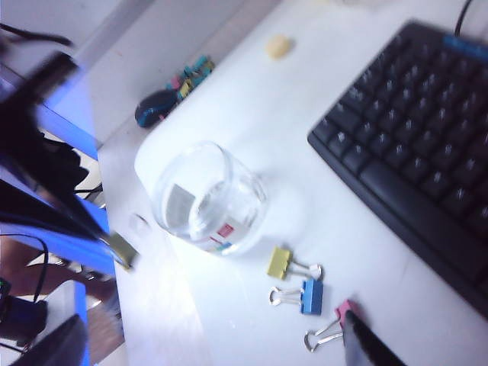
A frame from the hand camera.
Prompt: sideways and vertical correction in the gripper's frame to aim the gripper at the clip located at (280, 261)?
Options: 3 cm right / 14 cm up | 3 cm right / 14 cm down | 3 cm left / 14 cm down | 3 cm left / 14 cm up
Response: 3 cm right / 14 cm down

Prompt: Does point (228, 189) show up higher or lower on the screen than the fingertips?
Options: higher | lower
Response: higher

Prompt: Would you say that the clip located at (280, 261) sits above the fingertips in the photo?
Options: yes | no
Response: yes

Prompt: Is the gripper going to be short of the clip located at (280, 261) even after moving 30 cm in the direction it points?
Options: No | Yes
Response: No

